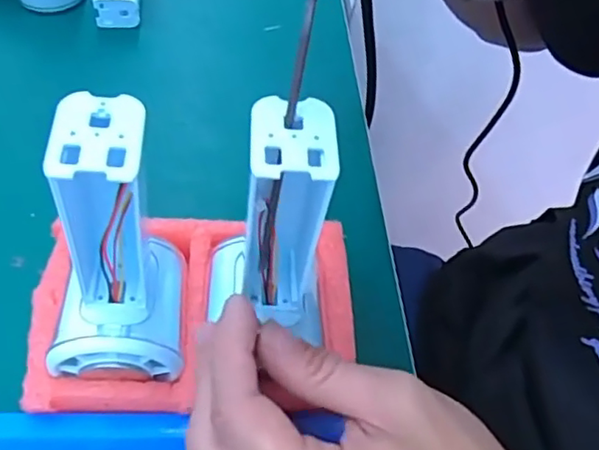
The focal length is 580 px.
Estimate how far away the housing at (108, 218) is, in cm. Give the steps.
Edge pixels: (110, 97), (115, 373)
Actual size ≈ 10.2 cm
Size in pixels = sqrt((115 - 110)^2 + (373 - 97)^2) = 276 px
Depth = focal length * actual size / size in pixels = 580 * 10.2 / 276 = 21.4 cm
